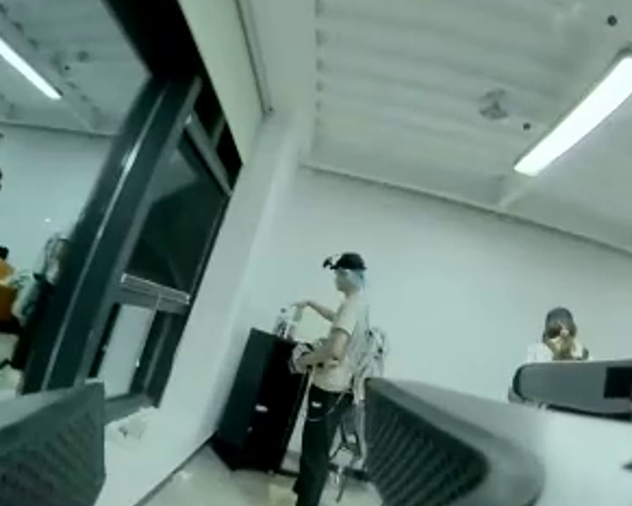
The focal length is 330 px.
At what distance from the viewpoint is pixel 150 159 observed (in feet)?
3.698

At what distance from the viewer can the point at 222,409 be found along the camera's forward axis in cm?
243.1

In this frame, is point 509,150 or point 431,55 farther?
point 509,150

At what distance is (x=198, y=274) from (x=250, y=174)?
75.3cm

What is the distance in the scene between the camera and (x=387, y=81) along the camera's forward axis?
2140mm

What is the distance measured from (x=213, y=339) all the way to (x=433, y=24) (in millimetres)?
2232

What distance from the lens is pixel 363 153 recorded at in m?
3.111

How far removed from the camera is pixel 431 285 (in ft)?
10.222

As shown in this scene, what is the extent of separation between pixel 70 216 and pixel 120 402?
2.938 m

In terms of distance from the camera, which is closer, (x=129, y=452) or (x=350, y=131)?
(x=129, y=452)

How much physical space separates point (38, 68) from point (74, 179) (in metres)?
1.694

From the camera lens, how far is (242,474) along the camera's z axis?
2.084 meters

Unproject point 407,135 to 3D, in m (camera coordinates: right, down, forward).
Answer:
(0.793, -0.968, 2.701)

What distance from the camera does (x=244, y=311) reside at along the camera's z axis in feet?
7.299

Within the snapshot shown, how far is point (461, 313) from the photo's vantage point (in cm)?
308.9

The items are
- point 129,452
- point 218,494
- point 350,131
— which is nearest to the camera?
point 129,452

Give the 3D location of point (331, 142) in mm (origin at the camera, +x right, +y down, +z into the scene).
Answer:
(169, -1047, 3049)

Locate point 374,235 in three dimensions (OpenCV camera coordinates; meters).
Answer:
(0.559, -0.161, 3.169)

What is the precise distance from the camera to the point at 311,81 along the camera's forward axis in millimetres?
2184

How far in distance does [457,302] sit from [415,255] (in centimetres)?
59.2

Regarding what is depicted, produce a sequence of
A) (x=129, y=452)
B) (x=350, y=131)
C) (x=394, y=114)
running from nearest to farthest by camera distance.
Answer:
1. (x=129, y=452)
2. (x=394, y=114)
3. (x=350, y=131)

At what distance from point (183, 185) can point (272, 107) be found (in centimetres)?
107.6

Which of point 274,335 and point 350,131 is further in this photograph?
point 350,131
